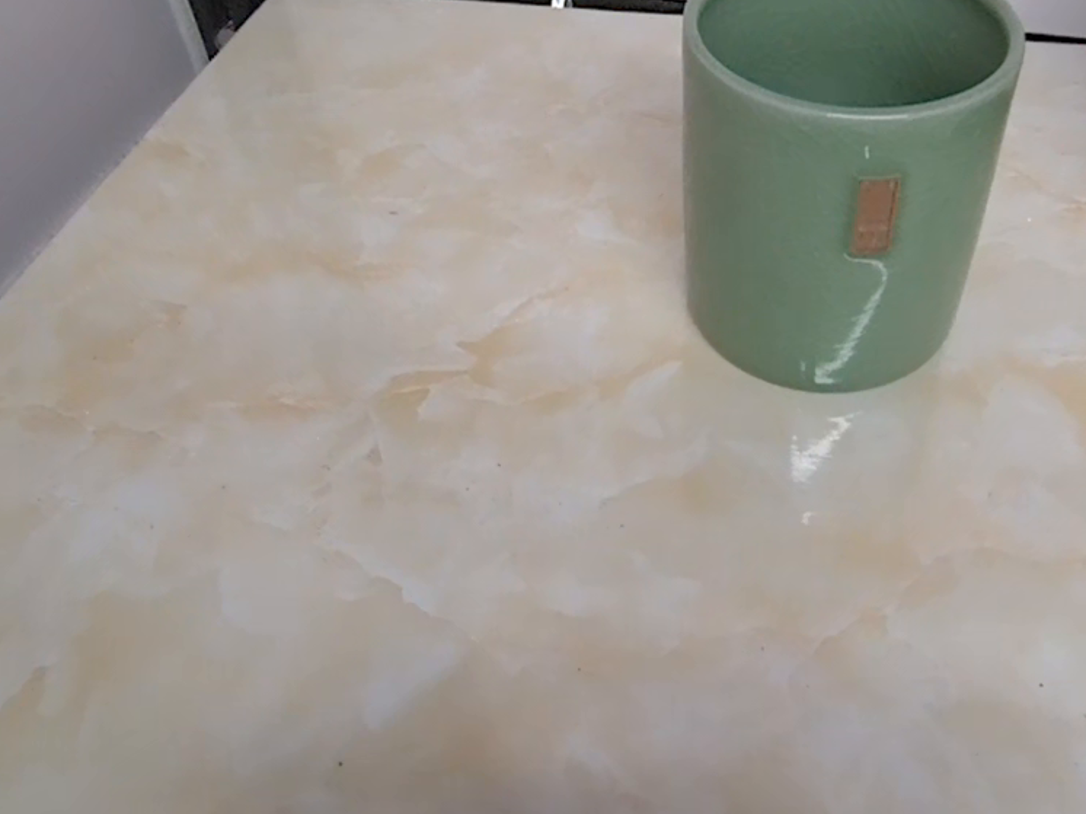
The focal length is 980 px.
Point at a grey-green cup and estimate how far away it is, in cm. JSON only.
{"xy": [850, 53], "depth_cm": 26.3}
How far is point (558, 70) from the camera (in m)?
0.367
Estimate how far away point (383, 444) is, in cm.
24.6
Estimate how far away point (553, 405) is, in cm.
25.5
